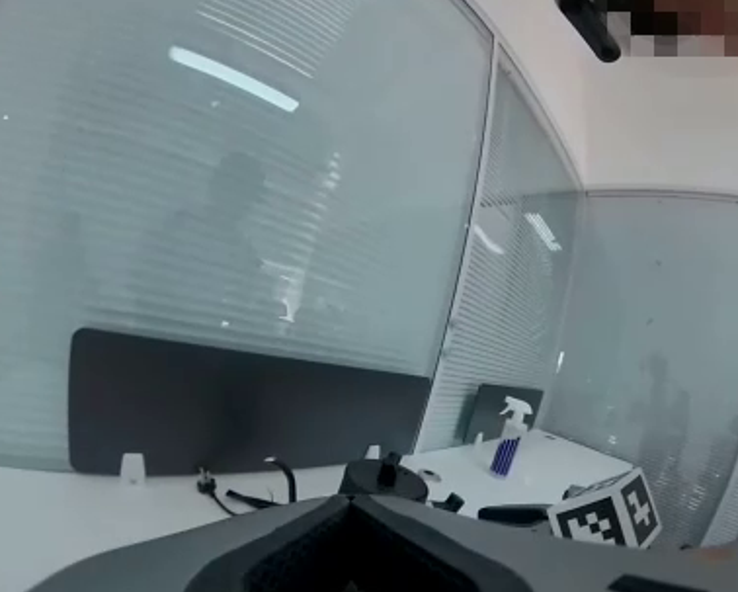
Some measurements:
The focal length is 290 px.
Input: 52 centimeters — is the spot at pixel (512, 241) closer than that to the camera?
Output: no
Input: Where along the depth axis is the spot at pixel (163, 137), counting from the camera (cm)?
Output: 40.0
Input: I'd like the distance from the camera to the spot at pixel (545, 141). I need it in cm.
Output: 134.1
